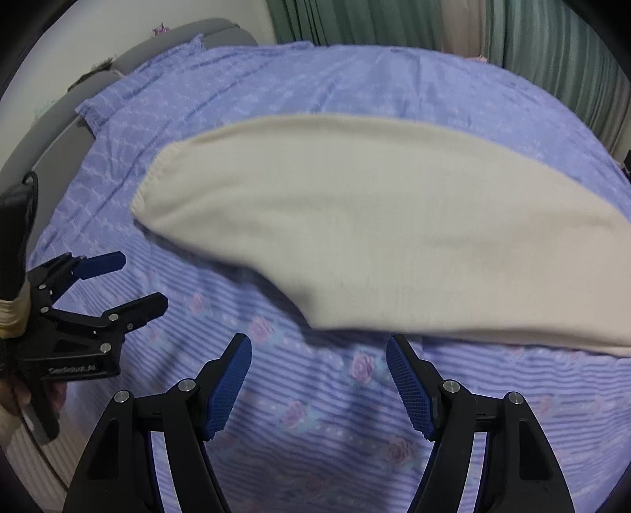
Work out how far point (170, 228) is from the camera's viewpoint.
23.6 centimetres

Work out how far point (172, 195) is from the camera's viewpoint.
24.5 centimetres

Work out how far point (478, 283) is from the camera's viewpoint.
16.4 centimetres

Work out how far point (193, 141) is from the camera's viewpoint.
30.5 centimetres

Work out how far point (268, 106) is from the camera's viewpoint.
37.8 centimetres

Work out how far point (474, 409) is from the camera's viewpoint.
5.9 centimetres

